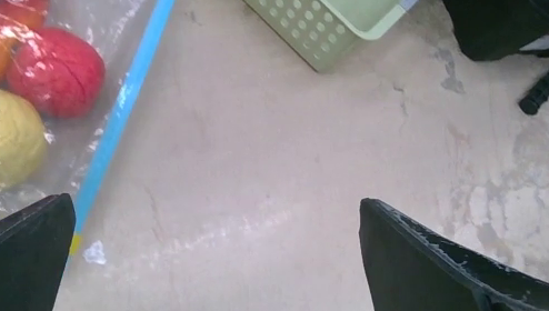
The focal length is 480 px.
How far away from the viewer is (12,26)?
1.032ft

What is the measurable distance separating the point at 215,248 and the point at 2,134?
0.180 meters

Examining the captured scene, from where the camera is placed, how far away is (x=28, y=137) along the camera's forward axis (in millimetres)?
299

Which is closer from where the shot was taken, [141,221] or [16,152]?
[16,152]

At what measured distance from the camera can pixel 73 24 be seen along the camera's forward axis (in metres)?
0.367

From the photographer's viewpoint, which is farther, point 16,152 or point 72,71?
point 72,71

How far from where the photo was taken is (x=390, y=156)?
0.484 m

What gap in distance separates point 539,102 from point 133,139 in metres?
0.467

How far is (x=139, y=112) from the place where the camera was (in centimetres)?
39.7

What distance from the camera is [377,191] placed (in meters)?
0.464

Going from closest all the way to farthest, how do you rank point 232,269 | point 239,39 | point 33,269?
1. point 33,269
2. point 232,269
3. point 239,39

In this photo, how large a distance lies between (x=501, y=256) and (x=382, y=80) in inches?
8.30

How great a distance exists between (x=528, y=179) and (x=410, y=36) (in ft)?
0.667

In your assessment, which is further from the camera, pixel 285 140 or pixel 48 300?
pixel 285 140

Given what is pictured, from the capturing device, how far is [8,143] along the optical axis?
0.288 meters

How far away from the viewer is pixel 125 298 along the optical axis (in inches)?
13.70

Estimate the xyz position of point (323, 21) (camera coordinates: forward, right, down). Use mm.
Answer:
(423, 43, -119)

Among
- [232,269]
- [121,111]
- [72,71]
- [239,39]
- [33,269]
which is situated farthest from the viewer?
[239,39]

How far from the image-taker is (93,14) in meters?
0.389

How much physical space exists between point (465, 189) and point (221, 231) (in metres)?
0.265

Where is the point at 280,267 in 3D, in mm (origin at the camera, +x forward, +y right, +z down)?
(403, 4, 92)

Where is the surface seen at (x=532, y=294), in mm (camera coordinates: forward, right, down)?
(81, 41, 22)

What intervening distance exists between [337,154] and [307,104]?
5.6 centimetres
